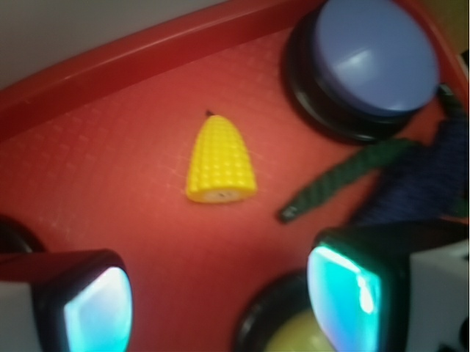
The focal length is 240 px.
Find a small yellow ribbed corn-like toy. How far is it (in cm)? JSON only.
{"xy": [221, 176], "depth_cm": 10.3}
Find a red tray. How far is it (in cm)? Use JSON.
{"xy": [98, 130], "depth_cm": 13.1}
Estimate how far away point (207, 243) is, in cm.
12.7
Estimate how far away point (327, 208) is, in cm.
13.4
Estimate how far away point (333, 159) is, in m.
0.138
